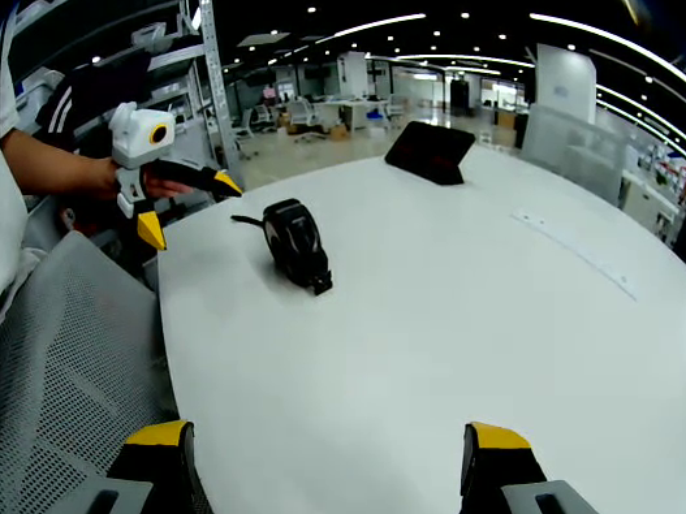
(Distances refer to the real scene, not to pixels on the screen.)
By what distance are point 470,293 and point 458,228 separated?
0.470 ft

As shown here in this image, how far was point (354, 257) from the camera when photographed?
1.138 feet

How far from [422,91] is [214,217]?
592.9cm

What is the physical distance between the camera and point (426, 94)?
4921mm

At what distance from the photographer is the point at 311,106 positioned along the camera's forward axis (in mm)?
4582

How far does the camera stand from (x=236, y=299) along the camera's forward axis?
0.298m

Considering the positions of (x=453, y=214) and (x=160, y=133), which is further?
(x=453, y=214)

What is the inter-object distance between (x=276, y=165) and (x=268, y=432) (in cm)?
350.7

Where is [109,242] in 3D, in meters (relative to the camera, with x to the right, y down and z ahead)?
(-0.953, -0.093, 0.839)

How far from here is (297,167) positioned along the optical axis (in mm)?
3165

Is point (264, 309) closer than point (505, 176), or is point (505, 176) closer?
point (264, 309)

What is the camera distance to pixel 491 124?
4.587 m

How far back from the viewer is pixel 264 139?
4.548 meters

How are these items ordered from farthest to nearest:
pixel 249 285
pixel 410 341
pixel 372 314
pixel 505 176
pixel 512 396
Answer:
pixel 505 176, pixel 249 285, pixel 372 314, pixel 410 341, pixel 512 396

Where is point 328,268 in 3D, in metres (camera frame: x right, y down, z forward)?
(-0.017, 0.014, 0.331)

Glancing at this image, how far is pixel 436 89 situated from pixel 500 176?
567.4cm

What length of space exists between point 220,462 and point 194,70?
5.220 ft

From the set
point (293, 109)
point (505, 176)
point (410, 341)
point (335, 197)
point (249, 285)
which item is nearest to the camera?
point (410, 341)

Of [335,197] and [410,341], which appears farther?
[335,197]

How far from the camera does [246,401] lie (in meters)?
0.192

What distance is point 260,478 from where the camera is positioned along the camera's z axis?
0.139 metres

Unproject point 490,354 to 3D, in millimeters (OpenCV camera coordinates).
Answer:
(135, 84, 214)

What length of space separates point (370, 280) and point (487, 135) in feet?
16.825
